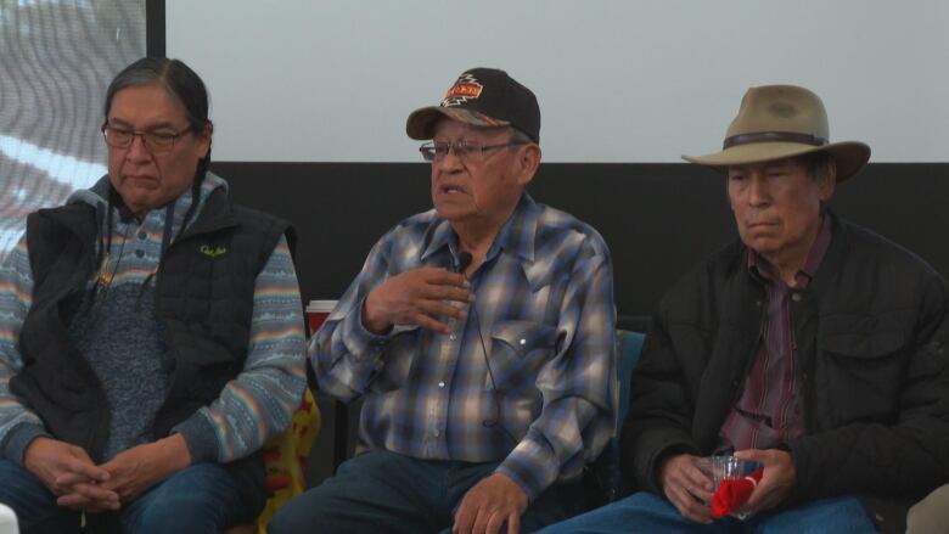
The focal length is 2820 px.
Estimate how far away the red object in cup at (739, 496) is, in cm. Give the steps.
Edges: (758, 468), (725, 517)
Actual span ≈ 10.8 cm
Apparent span = √((758 - 725)² + (517 - 468)²) = 59 px
Depth = focal length × actual span / apparent span = 2820 × 10.8 / 59 = 516.2 cm
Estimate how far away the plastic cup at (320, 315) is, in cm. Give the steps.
Edges: (335, 299), (309, 334)
Actual span ≈ 11.0 cm
Apparent span = √((335 - 309)² + (334 - 299)²) = 44 px
Depth = focal length × actual span / apparent span = 2820 × 11.0 / 44 = 705.0 cm
